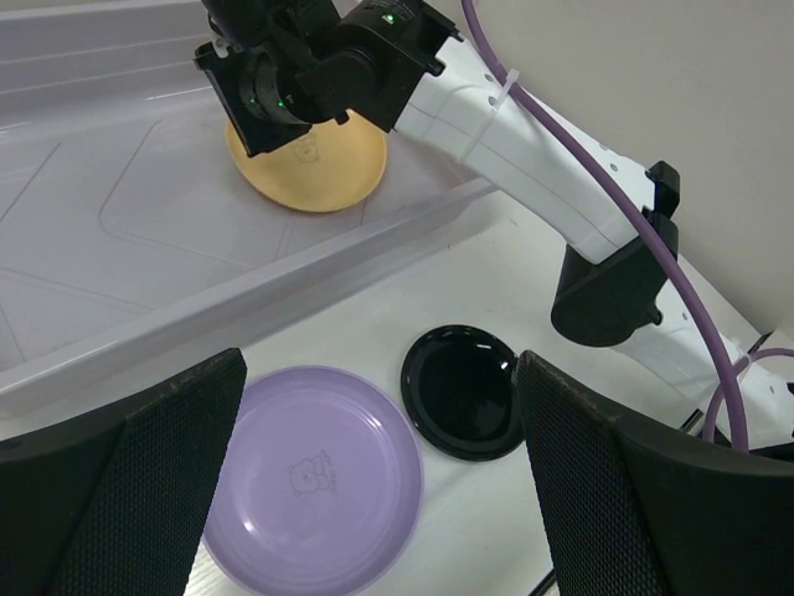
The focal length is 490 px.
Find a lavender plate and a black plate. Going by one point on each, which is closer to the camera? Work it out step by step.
Lavender plate: pixel (316, 478), depth: about 43.5 cm
Black plate: pixel (465, 391), depth: about 51.6 cm
Depths: 43.5 < 51.6
Closer to the camera: lavender plate
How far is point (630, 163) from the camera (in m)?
0.341
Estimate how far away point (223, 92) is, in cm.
40.6
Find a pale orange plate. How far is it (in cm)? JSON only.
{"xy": [316, 168], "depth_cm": 62.1}
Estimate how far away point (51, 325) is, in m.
0.440
